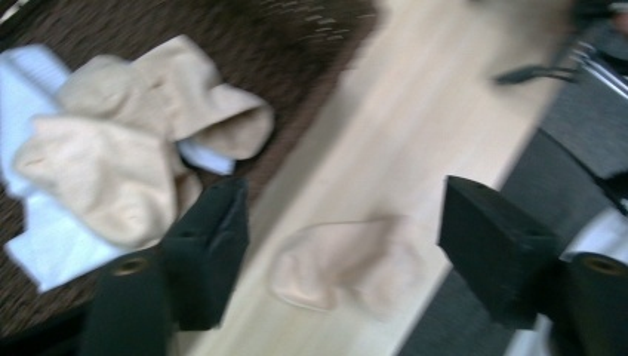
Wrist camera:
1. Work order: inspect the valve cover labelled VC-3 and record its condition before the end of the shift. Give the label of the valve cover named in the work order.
VC-3
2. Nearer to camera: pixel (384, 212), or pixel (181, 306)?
Going with pixel (181, 306).
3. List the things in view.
Beige and pale blue fabric items, a brown mat, a light wooden surface, black gripper jaws, cables.
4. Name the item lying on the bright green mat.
The mat is dark brown, not green; fabric items lie on it.
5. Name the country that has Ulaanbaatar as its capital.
Ulaanbaatar is the capital of Mongolia.
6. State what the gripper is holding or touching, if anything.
Nothing; its jaws are open.
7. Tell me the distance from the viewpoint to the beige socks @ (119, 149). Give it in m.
That's 0.233 m.
